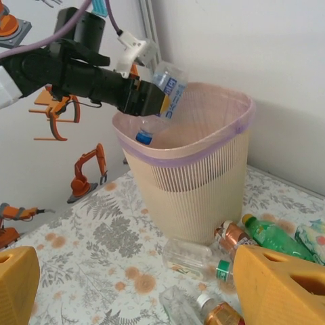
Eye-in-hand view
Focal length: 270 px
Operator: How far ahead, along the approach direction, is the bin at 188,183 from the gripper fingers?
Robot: 34.5 cm.
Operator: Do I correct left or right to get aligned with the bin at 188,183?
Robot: Right.
